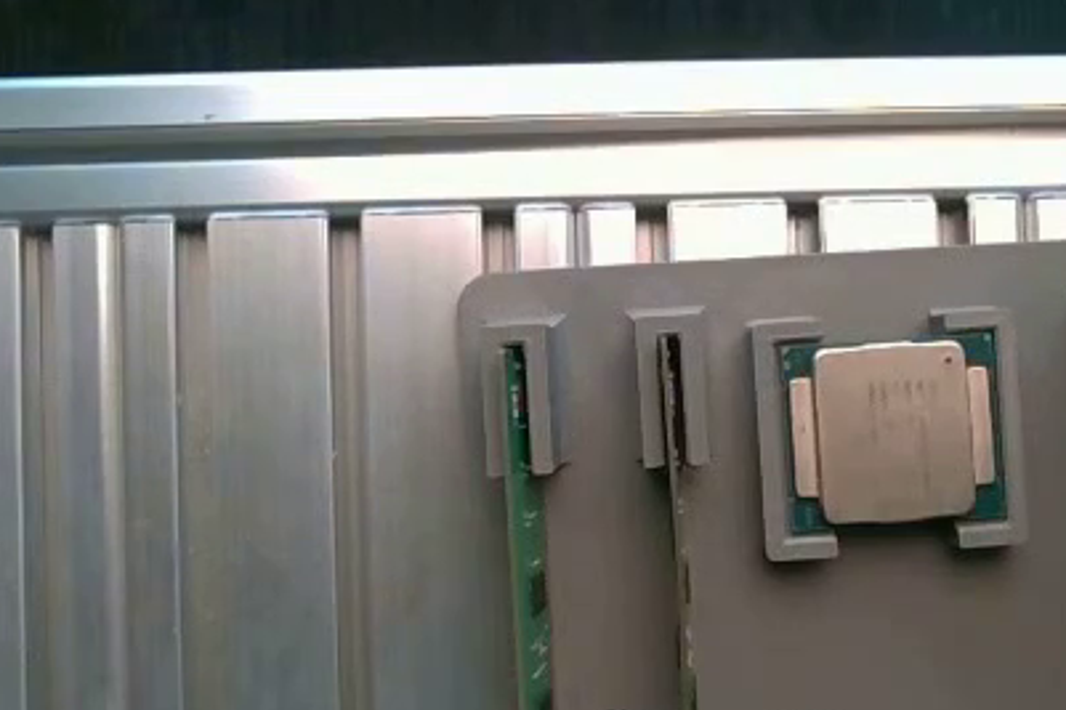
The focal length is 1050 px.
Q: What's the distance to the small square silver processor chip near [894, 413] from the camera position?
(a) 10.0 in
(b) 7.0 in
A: a
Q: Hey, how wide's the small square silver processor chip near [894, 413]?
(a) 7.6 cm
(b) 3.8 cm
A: b
